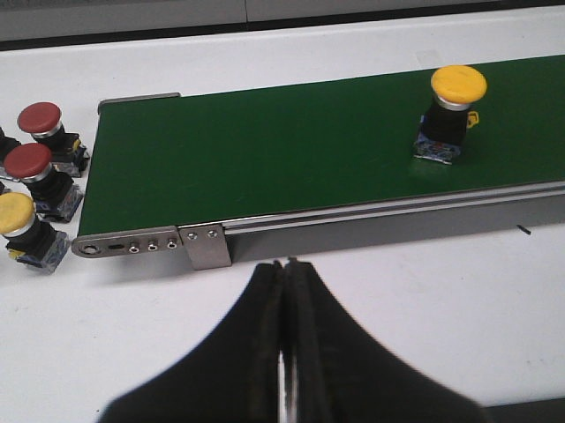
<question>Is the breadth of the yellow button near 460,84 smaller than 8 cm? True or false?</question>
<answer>true</answer>
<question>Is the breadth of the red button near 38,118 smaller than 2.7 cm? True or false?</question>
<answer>false</answer>
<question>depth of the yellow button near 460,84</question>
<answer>32.8 cm</answer>
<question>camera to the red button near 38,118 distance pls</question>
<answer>40.1 cm</answer>
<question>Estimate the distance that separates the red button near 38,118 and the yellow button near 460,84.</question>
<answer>36.6 cm</answer>
